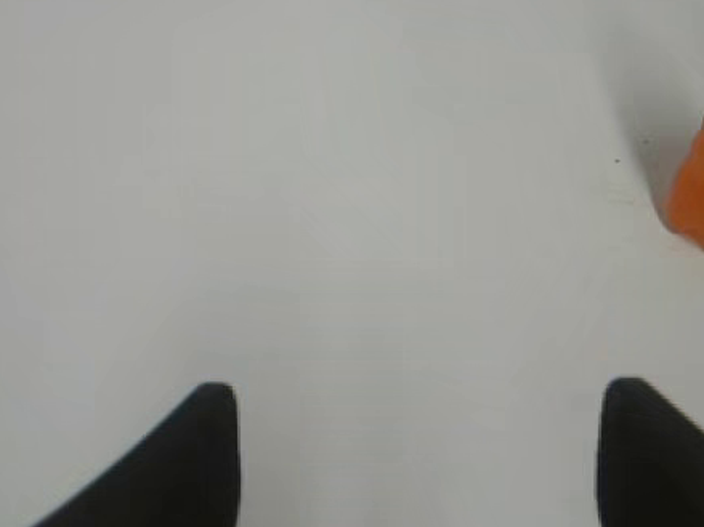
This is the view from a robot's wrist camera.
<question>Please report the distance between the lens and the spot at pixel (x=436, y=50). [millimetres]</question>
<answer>Depth: 568 millimetres.</answer>
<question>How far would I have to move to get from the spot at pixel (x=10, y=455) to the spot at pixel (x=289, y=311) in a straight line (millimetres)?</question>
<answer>My estimate is 146 millimetres.</answer>
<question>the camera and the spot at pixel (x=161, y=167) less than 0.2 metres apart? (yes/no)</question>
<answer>no</answer>
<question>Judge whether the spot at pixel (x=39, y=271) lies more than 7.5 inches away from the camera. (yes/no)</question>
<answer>yes</answer>
